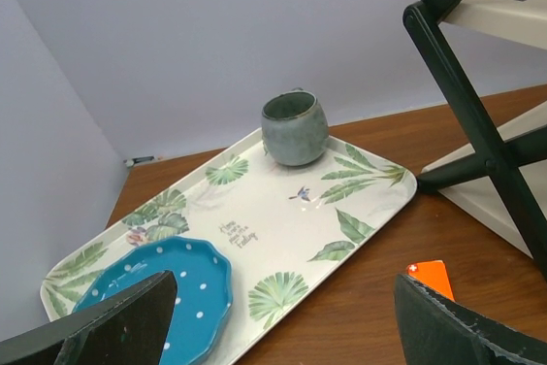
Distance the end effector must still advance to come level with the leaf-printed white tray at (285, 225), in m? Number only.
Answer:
0.240
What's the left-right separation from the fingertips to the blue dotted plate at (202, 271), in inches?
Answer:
4.4 to the left
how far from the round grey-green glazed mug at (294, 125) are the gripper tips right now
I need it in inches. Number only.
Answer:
15.3
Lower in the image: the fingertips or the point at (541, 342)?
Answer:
the point at (541, 342)
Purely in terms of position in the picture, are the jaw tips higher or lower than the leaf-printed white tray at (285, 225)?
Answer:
lower
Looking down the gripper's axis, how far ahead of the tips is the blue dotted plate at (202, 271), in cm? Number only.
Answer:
17.3
